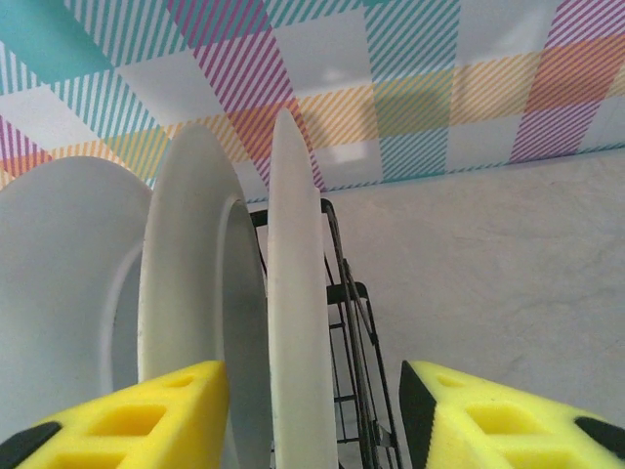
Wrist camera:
Along the viewing axis, the spot at column 54, row 96 lies beyond the striped plate @ column 293, row 293 by 34.6 cm.
The striped plate @ column 293, row 293 and the spot at column 446, row 380 sit about 3.7 cm from each other.
The vector from the spot at column 403, row 231 to the spot at column 286, row 300 has a length of 45.2 cm.
distance from the spot at column 472, row 350 to the spot at column 525, row 299 is roughly 8.7 cm
From where the picture was taken, the spot at column 472, row 350 is about 42.7 cm away.
Weighing the spot at column 563, row 328 against the spot at column 446, row 380 for camera distance, the nearer is the spot at column 446, row 380.
The real-world distance between the spot at column 54, row 96 and the spot at column 563, row 328 is approximately 62.5 cm.
